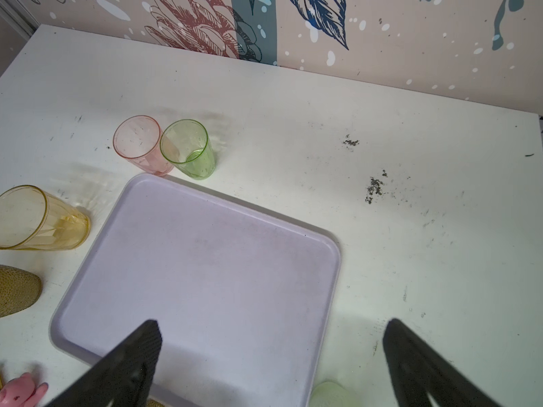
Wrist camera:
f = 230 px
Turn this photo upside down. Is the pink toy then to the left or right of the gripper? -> right
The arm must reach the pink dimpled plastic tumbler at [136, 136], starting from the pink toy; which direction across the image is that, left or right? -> right
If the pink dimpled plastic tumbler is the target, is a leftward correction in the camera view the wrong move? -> no
